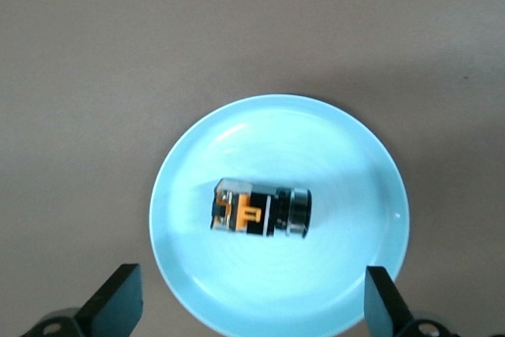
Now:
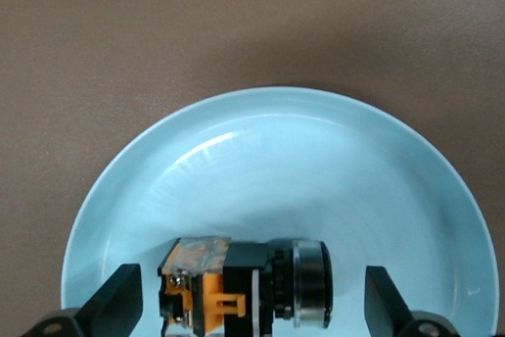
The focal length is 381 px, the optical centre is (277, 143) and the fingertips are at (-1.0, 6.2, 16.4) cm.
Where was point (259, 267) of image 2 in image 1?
[271, 194]
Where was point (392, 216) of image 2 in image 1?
[353, 182]
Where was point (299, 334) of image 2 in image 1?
[288, 239]
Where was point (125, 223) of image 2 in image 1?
[192, 165]
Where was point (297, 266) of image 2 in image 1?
[292, 201]
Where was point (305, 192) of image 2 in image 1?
[302, 160]
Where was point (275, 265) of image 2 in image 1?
[280, 197]
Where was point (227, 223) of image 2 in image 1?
[252, 173]
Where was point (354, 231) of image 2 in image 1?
[329, 187]
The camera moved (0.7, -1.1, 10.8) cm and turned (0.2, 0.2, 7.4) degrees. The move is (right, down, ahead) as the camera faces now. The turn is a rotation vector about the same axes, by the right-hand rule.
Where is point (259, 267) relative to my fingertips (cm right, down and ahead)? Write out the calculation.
In image 1: (271, 194)
Lens distortion: small
Corrected for the turn = (271, 194) rotated by (-0.2, -0.2, -7.4) degrees = (276, 196)
Parallax in y = 196 - 267 = -71 px
Pixels from centre = 196 - 143 = 53 px
Depth = (focal length * move down - pixels from centre * move ahead) / parallax = (381 * (-1.1) - 53 * 10.8) / (-71) = (-419.1 - 572.4) / (-71) = -991.5 / (-71) = 14.0 cm
Right of the camera = (x - centre x) * depth / focal length = (259 - 277) * 14.0 / 381 = -0.7 cm
Down from the camera = (y - centre y) * depth / focal length = (267 - 143) * 14.0 / 381 = 4.6 cm
Offset = (right, down, depth) - fingertips = (-0.7, 4.6, 14.0) - (-1.0, 6.2, 16.4) = (0.3, -1.6, -2.4) cm
Between the fingers? no
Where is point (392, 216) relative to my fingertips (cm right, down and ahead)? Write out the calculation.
In image 1: (353, 182)
Lens distortion: small
Corrected for the turn = (353, 182) rotated by (-0.2, -0.2, -7.4) degrees = (356, 173)
Parallax in y = 173 - 216 = -43 px
Pixels from centre = 173 - 143 = 30 px
Depth = (focal length * move down - pixels from centre * move ahead) / parallax = (381 * (-1.1) - 30 * 10.8) / (-43) = (-419.1 - 324) / (-43) = -743.1 / (-43) = 17.3 cm
Right of the camera = (x - centre x) * depth / focal length = (392 - 277) * 17.3 / 381 = 5.2 cm
Down from the camera = (y - centre y) * depth / focal length = (216 - 143) * 17.3 / 381 = 3.3 cm
Offset = (right, down, depth) - fingertips = (5.2, 3.3, 17.3) - (-1.0, 6.2, 16.4) = (6.2, -2.9, 0.9) cm
Between the fingers? no
